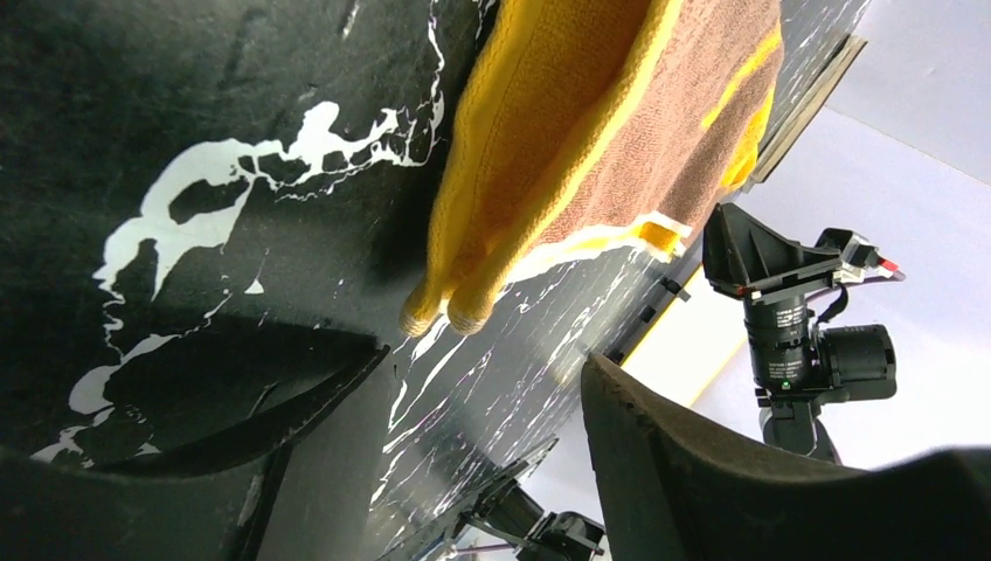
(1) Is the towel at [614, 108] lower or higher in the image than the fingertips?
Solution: In the image, the towel at [614, 108] appears higher than the fingertips.
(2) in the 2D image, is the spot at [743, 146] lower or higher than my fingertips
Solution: The spot at [743, 146] is higher in the 2D image.
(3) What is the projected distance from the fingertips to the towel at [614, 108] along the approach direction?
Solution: 16 millimetres or so.
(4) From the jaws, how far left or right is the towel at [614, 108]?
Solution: Estimate: 29 millimetres right.
